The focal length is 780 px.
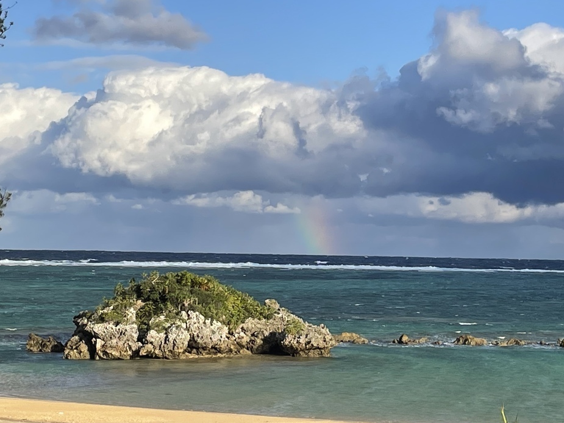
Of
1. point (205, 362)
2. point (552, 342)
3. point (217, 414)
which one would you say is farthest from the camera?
point (552, 342)

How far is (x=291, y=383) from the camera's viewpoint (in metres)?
25.1

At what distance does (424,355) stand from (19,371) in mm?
15745

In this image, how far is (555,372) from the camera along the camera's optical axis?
28.5 m

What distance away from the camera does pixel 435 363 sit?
97.9 ft

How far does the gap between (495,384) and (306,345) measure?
25.3 feet

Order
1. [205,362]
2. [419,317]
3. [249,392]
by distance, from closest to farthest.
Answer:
[249,392] → [205,362] → [419,317]

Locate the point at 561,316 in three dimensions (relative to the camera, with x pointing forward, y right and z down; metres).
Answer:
(56.14, 20.28, 7.59)

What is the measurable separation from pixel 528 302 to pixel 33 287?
46.1 meters

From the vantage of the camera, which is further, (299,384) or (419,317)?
(419,317)

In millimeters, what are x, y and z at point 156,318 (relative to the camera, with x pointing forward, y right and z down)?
(30025, -4842, 4127)

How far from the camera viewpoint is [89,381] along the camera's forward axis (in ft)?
82.5

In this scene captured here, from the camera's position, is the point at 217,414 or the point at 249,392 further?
the point at 249,392

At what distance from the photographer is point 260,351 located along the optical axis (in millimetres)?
31309

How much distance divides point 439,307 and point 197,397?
41490mm

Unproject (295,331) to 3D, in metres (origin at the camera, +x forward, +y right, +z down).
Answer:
(30.82, 0.53, 4.76)

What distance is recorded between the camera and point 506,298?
73.5 metres

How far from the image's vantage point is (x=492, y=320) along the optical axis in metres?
51.3

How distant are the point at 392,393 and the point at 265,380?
4.29 metres

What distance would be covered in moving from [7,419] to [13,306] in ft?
122

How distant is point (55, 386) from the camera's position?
24254 millimetres

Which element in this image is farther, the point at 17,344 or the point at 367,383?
the point at 17,344

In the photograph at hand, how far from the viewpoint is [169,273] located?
32810mm
